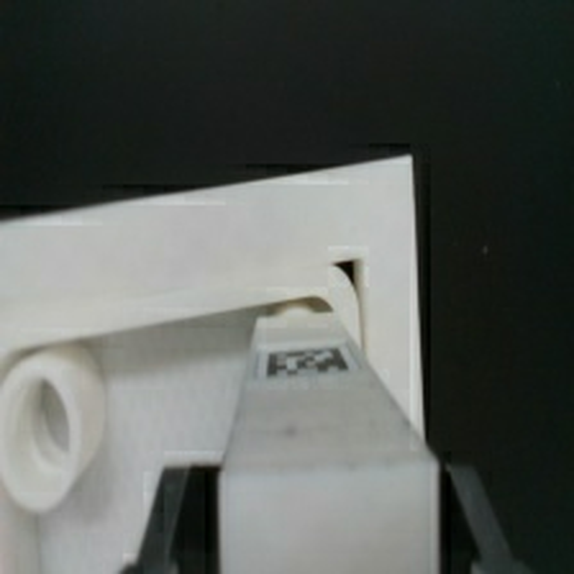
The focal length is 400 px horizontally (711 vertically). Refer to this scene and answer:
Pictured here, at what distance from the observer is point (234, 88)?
0.178m

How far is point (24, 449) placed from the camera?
16.1 cm

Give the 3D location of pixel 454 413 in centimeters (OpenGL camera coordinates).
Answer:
(7.5, -3.4, -18.7)

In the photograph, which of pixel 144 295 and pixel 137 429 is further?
pixel 137 429

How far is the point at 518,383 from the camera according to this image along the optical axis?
0.186m

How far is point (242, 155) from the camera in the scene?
18.0 cm

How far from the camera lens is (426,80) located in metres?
0.178

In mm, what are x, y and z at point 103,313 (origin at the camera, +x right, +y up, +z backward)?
(-72, -7, -157)

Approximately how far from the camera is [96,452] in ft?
0.604

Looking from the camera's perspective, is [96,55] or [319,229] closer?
[319,229]

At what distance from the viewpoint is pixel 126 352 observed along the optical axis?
0.182 m

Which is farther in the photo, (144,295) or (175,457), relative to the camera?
(175,457)

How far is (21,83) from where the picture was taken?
0.178 metres

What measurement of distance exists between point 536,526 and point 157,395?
179 mm

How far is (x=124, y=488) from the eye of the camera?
18.6 centimetres

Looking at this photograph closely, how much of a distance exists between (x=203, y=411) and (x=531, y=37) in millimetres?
173

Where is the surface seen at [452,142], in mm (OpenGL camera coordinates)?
(71, 35, -180)

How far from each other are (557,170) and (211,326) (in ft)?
0.523

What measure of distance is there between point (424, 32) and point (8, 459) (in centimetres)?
19.5

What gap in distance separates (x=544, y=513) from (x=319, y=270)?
13.0cm

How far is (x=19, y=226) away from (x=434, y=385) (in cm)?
17.5
